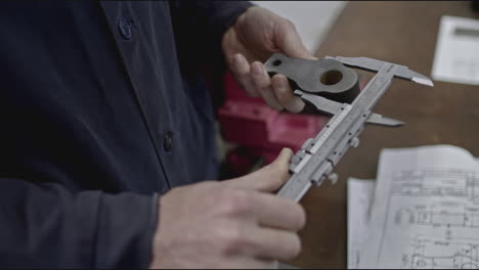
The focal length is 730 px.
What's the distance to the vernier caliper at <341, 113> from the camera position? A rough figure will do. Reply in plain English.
Around 70 cm.
